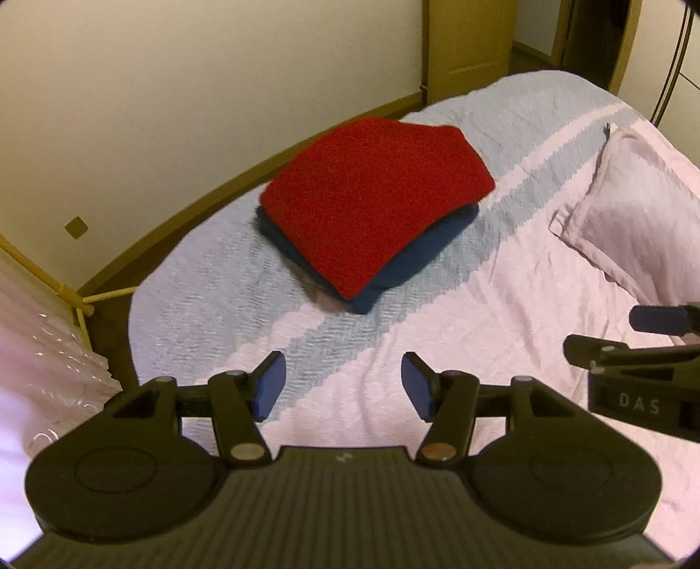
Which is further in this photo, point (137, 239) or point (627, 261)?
point (137, 239)

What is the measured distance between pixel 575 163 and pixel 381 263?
0.489 m

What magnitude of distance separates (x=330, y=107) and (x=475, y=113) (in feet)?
3.222

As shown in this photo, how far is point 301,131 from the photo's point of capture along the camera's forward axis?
1.402 metres

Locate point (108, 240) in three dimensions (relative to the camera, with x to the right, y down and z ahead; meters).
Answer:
(-1.117, -0.208, 1.199)

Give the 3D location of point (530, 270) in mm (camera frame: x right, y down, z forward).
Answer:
(260, -21, 413)

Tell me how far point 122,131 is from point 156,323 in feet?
3.209

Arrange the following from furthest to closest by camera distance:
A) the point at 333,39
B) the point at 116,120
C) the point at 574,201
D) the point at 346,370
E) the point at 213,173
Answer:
the point at 213,173, the point at 333,39, the point at 116,120, the point at 574,201, the point at 346,370

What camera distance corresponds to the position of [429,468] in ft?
0.189

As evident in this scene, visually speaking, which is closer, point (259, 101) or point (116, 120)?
point (116, 120)

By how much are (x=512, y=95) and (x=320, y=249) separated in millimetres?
637

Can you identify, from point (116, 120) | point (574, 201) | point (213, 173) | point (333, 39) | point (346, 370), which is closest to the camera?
point (346, 370)

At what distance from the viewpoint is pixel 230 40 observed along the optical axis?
86.7 cm

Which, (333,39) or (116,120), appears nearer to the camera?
(116,120)

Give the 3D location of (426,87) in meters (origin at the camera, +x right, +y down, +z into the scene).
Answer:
(0.425, -1.070, 1.490)

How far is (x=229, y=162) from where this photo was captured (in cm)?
132.4

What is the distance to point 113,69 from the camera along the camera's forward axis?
0.685 metres

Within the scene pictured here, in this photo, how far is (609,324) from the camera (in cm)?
36.2

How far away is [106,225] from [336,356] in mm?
1363

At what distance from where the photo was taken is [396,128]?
0.397 meters

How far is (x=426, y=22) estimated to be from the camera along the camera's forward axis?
1.149m

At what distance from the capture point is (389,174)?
1.206ft

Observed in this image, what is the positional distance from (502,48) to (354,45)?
911 millimetres
